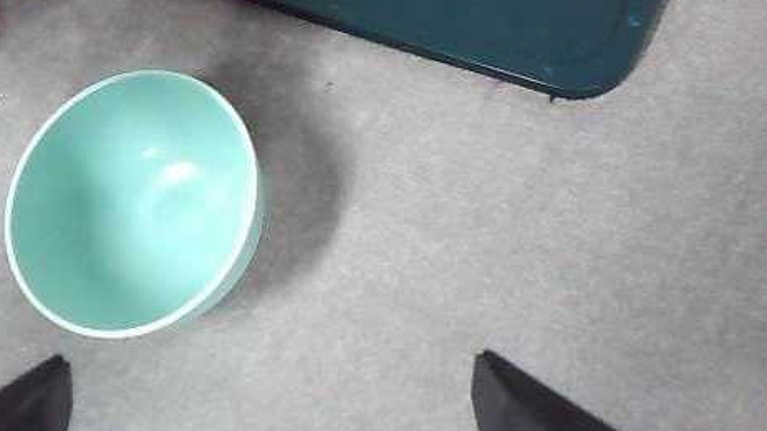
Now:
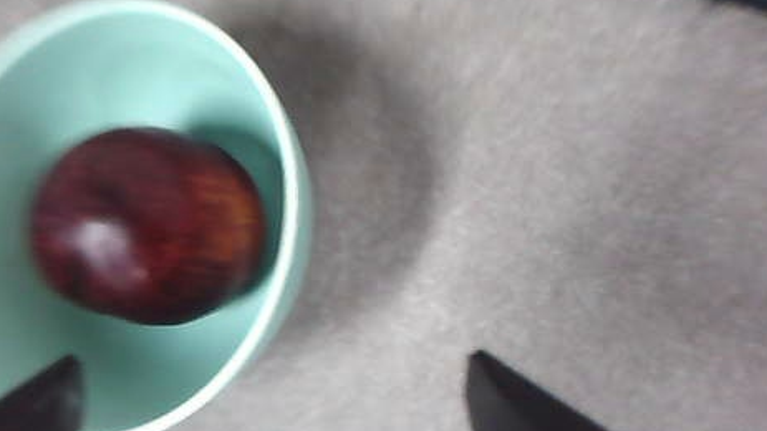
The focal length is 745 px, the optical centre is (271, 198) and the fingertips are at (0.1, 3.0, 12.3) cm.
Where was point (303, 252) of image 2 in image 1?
[256, 233]
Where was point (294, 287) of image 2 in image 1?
[248, 252]
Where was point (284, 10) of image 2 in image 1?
[243, 86]
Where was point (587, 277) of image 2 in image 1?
[431, 242]
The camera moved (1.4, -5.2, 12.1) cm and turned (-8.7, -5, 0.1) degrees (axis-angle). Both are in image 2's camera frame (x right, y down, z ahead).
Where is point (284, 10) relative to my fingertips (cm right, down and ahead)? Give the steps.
In image 1: (243, 86)
Lens distortion: small
Corrected for the turn = (243, 86) rotated by (8.7, 5, -0.1) degrees = (308, -33)
Parallax in y = -33 - 10 = -43 px
Pixels from centre = -33 - 198 = -231 px
Depth = (focal length * move down - pixels from centre * move ahead) / parallax = (745 * (-5.2) - (-231) * 12.1) / (-43) = (-3874 - (-2795.1)) / (-43) = -1078.9 / (-43) = 25.1 cm
Right of the camera = (x - centre x) * depth / focal length = (284 - 271) * 25.1 / 745 = 0.4 cm
Down from the camera = (y - centre y) * depth / focal length = (10 - 198) * 25.1 / 745 = -6.3 cm
Offset = (right, down, depth) - fingertips = (0.4, -6.3, 25.1) - (0.1, 3.0, 12.3) = (0.3, -9.3, 12.8) cm
If I closed now, would that point be between the fingertips? no
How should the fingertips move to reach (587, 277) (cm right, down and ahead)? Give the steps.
In image 1: (431, 242)
Lens distortion: small
Corrected for the turn = (431, 242) rotated by (8.7, 5, -0.1) degrees = (501, 128)
Parallax in y = 128 - 277 = -149 px
Pixels from centre = 128 - 198 = -70 px
Depth = (focal length * move down - pixels from centre * move ahead) / parallax = (745 * (-5.2) - (-70) * 12.1) / (-149) = (-3874 - (-847)) / (-149) = -3027 / (-149) = 20.3 cm
Right of the camera = (x - centre x) * depth / focal length = (587 - 271) * 20.3 / 745 = 8.6 cm
Down from the camera = (y - centre y) * depth / focal length = (277 - 198) * 20.3 / 745 = 2.2 cm
Offset = (right, down, depth) - fingertips = (8.6, 2.2, 20.3) - (0.1, 3.0, 12.3) = (8.5, -0.8, 8.0) cm
If I closed now, would that point be between the fingertips? no
